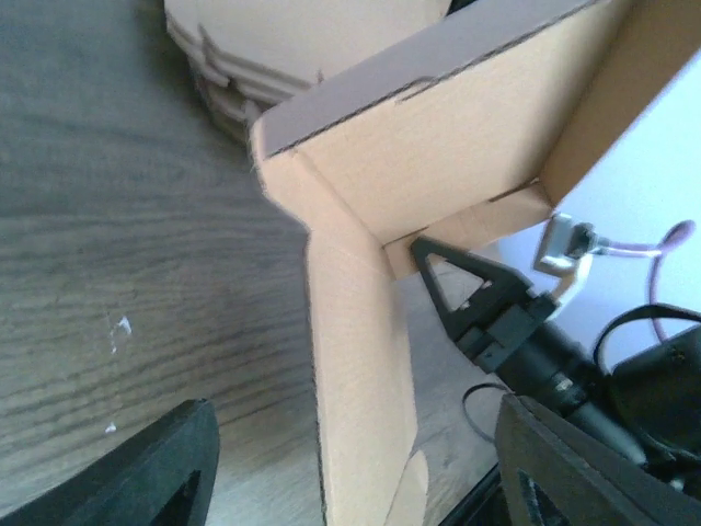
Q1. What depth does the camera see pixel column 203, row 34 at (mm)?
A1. Approximately 361 millimetres.

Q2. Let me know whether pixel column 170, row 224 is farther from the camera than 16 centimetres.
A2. Yes.

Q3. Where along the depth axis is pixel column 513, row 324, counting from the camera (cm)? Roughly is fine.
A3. Depth: 27 centimetres.

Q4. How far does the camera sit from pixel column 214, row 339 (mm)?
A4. 322 millimetres or so.

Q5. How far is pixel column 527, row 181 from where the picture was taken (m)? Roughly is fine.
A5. Roughly 0.32 metres.

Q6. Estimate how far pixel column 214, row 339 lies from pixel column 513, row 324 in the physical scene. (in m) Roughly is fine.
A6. My estimate is 0.21 metres.

